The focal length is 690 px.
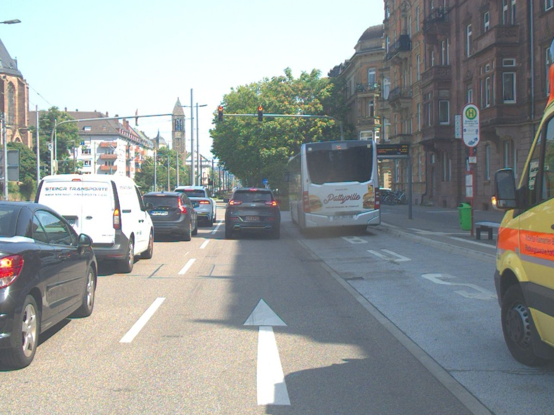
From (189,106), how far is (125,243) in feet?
162

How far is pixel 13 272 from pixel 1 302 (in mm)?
257

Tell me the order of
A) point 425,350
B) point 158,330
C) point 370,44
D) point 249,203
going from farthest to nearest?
point 370,44 > point 249,203 > point 158,330 > point 425,350

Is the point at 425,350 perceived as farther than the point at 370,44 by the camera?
No

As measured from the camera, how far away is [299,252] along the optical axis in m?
18.0

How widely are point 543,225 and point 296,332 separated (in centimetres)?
306

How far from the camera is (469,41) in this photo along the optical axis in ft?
140

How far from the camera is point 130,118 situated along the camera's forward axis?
3925cm

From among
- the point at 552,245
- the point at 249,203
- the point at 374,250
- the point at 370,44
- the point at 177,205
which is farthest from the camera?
the point at 370,44

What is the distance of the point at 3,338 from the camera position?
18.2 ft

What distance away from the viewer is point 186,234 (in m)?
21.3

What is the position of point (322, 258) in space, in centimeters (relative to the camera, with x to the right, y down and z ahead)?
(106, 113, 1617)

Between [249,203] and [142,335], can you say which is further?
[249,203]

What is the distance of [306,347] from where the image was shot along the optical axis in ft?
23.0

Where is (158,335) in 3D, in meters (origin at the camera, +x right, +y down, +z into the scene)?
(-1.28, 1.31, 7.42)

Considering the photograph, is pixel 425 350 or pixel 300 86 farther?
pixel 300 86

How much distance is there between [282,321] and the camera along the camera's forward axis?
27.5 feet

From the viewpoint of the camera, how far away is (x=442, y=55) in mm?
47061

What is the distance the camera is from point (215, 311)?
29.6ft

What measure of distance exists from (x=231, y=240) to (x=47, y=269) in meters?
15.8

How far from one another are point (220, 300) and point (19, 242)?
14.4 ft

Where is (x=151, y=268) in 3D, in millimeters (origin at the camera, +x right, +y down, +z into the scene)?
(-2529, 1162, 13860)

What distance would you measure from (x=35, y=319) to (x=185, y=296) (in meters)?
4.13
